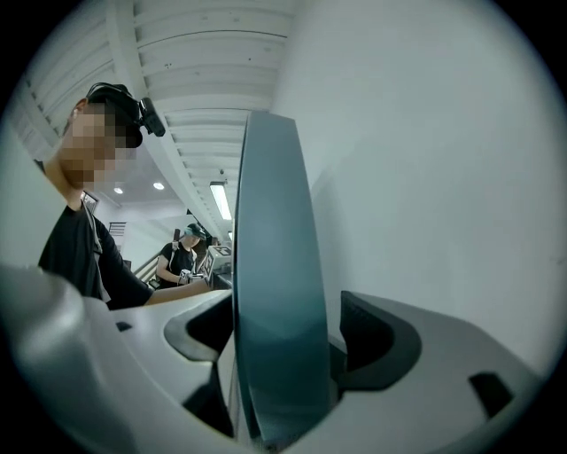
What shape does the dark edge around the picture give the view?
Round, like a fisheye lens
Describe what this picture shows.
A fisheye view shows a tall grey-blue flat object between the parts of a gripper, with a white wall on the right and two people wearing dark shirts and headgear on the left.
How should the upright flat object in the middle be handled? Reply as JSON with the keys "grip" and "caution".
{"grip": "hold it by its two broad faces with even, gentle pressure", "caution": "keep it upright and avoid knocking it against the wall"}
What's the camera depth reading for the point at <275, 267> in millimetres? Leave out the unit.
96
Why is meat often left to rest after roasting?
Resting lets the juices settle back into the meat so fewer run out when it is cut.
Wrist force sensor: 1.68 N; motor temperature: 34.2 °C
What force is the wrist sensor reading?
1.68 N
